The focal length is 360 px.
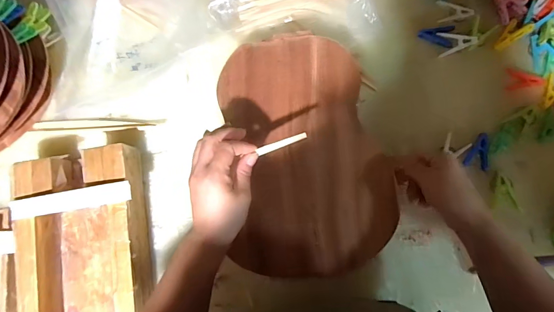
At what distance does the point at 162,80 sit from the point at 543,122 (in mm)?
572

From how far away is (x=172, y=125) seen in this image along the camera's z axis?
57.4 centimetres

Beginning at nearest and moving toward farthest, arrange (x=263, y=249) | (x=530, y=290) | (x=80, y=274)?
(x=530, y=290) → (x=263, y=249) → (x=80, y=274)

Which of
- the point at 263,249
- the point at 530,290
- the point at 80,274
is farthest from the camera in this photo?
the point at 80,274

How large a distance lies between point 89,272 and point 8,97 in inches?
10.81

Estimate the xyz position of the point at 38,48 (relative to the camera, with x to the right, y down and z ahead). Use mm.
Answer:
(-369, -166, 554)

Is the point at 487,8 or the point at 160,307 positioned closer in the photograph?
the point at 160,307

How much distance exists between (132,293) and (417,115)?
0.47 meters

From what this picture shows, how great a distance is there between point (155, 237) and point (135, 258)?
2.37 inches

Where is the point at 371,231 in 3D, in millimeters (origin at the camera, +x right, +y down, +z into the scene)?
(121, 96, 458)

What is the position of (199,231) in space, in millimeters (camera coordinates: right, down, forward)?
(-86, 83, 396)

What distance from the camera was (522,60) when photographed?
0.53 meters

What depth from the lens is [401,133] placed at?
52.2 centimetres

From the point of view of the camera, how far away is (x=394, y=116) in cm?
52.9

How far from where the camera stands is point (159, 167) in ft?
1.87

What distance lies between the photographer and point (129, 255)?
0.49m

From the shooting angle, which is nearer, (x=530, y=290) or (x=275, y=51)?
(x=530, y=290)

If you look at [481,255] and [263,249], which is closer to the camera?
[481,255]

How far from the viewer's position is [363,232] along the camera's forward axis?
0.46m

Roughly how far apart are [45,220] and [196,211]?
277 mm

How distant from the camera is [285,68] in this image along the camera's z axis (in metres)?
0.51

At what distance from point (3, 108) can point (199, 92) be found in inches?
10.68

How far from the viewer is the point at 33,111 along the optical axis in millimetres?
563
